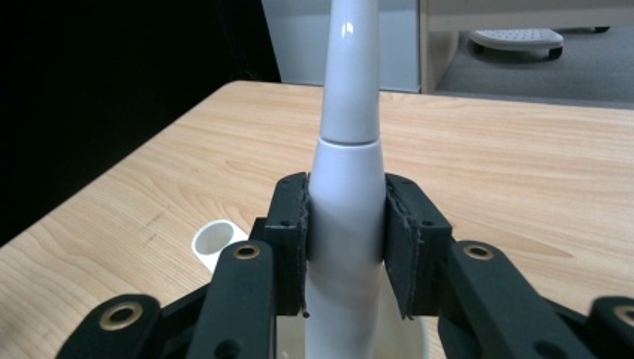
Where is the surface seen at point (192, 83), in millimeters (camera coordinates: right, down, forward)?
(-515, -398, 1343)

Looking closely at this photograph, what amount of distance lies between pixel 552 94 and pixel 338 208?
62.39 inches

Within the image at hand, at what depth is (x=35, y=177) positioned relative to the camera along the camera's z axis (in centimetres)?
96.3

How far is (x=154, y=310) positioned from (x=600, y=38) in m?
2.15

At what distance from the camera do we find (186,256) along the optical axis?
0.923ft

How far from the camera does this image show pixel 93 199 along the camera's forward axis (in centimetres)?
37.9

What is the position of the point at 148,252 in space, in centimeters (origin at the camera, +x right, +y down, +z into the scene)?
(-15.3, 6.7, 29.6)

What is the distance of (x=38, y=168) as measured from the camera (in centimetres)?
96.4

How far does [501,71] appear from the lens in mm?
1521

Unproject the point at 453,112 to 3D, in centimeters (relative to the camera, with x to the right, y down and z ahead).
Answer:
(15.1, -7.3, 35.6)

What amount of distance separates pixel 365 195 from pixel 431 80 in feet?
4.95

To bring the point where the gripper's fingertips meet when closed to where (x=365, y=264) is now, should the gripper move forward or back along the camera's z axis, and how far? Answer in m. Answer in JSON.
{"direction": "back", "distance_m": 0.020}

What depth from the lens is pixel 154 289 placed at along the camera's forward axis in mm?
263

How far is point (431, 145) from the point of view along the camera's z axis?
12.70 inches

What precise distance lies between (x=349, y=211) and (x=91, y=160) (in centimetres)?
125.6

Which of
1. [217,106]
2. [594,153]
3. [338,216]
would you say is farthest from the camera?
[217,106]

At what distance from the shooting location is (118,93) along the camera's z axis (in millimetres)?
1107

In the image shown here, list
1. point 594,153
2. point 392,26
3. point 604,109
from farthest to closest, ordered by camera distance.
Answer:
point 392,26 > point 604,109 > point 594,153

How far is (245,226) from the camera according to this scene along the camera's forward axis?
0.29 m

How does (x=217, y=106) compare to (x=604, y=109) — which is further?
(x=217, y=106)

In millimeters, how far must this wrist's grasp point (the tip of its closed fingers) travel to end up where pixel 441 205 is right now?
179

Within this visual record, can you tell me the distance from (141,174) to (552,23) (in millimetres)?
1291

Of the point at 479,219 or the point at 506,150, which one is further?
the point at 506,150

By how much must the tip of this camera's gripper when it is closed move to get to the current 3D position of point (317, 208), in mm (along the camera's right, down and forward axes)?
(-8, 1, -24)

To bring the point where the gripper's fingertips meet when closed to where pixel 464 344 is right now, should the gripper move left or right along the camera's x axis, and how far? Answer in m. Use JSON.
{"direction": "right", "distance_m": 0.020}

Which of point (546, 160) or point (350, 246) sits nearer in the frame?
point (350, 246)

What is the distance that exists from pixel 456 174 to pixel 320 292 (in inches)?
9.08
